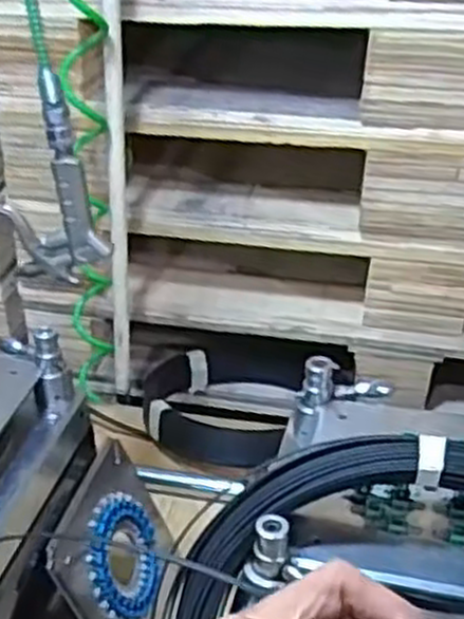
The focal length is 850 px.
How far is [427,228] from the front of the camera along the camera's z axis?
1017 millimetres

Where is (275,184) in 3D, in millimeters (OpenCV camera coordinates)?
(56, -164, 1190)

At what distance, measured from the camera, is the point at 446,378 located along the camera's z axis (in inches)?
44.46

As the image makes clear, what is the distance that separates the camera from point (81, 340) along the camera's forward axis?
1162 millimetres

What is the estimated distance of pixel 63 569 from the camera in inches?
26.07

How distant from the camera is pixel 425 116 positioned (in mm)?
978

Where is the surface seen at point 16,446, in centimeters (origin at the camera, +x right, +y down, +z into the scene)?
(-17.0, 10.8, 65.1)

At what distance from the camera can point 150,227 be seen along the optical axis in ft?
3.581

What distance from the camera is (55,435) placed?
2.243 ft

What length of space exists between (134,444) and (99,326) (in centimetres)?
21.6

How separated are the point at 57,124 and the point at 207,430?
1.438 feet

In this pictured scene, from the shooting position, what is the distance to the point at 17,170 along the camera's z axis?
3.765 feet

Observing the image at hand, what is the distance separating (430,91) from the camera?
96.5 cm

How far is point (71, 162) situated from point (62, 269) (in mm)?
103

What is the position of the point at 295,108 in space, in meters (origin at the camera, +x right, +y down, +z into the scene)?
(0.070, -0.225, 1.024)
